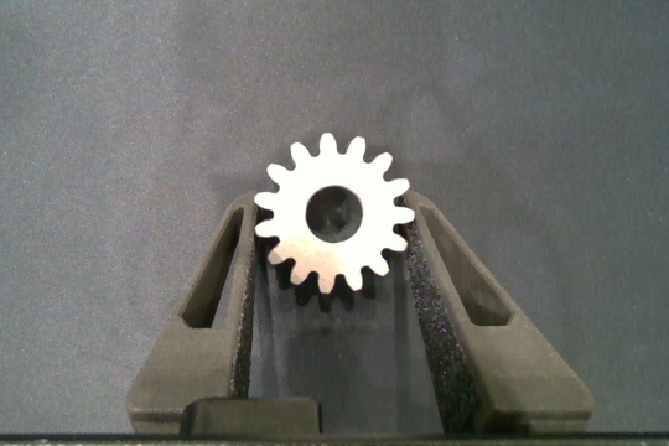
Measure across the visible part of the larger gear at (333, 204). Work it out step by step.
Physical size ~ 3.8 cm
Opposite edges: (331, 134), (337, 276)
Size in pixels = sqrt((337 - 331)**2 + (276 - 134)**2) = 142 px
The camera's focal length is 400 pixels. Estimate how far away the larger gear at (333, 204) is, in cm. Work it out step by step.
Depth = focal length * physical size / size in pixels = 400 * 3.8 / 142 = 10.7 cm
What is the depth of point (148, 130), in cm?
12.5
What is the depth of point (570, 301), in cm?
13.1
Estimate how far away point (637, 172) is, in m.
0.13
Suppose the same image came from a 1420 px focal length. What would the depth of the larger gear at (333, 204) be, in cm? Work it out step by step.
Depth = focal length * physical size / size in pixels = 1420 * 3.8 / 142 = 38.0 cm
